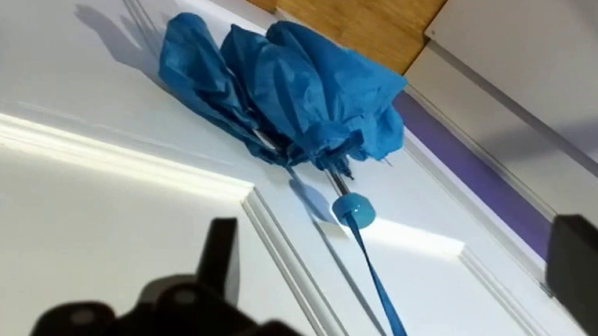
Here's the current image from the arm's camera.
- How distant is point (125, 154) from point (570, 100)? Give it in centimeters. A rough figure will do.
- Somewhere around 123 centimeters.
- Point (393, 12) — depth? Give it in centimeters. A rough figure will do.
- About 168 centimeters from the camera.
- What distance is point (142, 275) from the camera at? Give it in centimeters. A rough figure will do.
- Close to 36 centimeters.
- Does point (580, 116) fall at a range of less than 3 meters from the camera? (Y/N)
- Y.
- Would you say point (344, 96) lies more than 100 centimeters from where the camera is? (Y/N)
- N.
